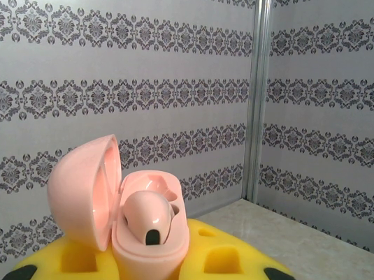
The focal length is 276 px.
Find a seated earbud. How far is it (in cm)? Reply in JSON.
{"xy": [148, 220], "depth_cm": 6.5}
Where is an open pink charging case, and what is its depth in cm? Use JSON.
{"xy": [138, 260], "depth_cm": 6.3}
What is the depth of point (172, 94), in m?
0.685
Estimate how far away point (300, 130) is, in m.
0.763
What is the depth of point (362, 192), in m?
0.658
